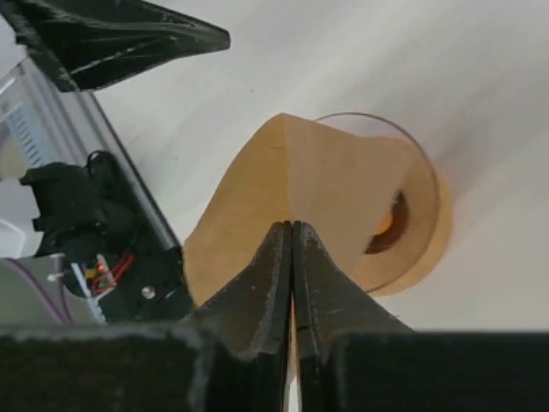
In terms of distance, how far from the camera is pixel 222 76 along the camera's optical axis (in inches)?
24.82

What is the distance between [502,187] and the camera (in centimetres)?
49.5

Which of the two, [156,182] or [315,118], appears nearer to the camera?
[315,118]

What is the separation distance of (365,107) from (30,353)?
547mm

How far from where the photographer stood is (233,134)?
613mm

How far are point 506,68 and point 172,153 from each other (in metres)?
0.383

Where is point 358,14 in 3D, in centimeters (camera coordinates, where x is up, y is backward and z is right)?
(21.4, -57.5, 9.2)

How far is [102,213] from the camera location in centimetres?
53.9

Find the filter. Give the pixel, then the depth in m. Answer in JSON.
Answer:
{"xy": [305, 195], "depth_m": 0.153}

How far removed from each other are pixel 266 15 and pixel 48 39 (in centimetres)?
44.0

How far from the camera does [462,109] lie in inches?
20.42

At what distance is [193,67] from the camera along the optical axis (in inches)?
25.55

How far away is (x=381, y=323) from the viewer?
7.9cm

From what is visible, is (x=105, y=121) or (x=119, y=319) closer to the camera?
(x=119, y=319)

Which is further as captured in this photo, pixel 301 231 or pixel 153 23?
pixel 153 23

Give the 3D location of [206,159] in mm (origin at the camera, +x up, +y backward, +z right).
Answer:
(56, -622, -80)

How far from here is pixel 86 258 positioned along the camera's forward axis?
56.0cm

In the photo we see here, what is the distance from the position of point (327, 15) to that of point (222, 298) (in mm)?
554
